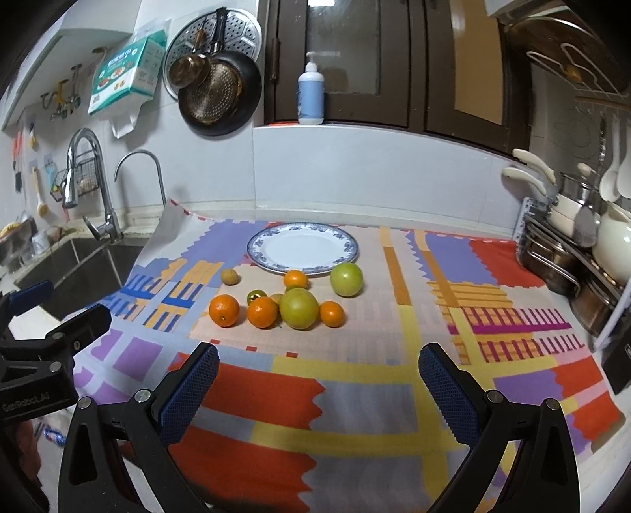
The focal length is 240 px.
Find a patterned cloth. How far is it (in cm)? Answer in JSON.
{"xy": [318, 419], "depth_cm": 20.0}
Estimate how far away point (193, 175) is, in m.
0.56
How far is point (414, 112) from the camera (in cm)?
47.3
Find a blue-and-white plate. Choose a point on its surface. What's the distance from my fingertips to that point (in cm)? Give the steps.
Where the fingertips would meet: pixel (321, 338), depth ~ 12.9 cm
Blue-and-white plate: pixel (312, 248), depth ~ 48.9 cm
Forward = object depth - fingertip depth = 48.9 - 12.9 = 36.0 cm
Right of the fingertips ~ -1.5 cm
Down from the fingertips ~ -8.3 cm
Total distance = sqrt(forward**2 + right**2 + down**2) = sqrt(36.0**2 + (-1.5)**2 + (-8.3)**2) = 37.0 cm
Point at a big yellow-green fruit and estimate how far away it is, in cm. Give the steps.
Location: (299, 305)
Edge pixels: (280, 299), (317, 317)
Apparent size = sqrt((317 - 280)**2 + (317 - 299)**2) = 41 px
Physical size ~ 4.9 cm
Depth = focal length * physical size / apparent size = 240 * 4.9 / 41 = 28.7 cm
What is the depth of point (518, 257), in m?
0.48
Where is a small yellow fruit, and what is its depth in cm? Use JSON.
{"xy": [231, 276], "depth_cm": 37.3}
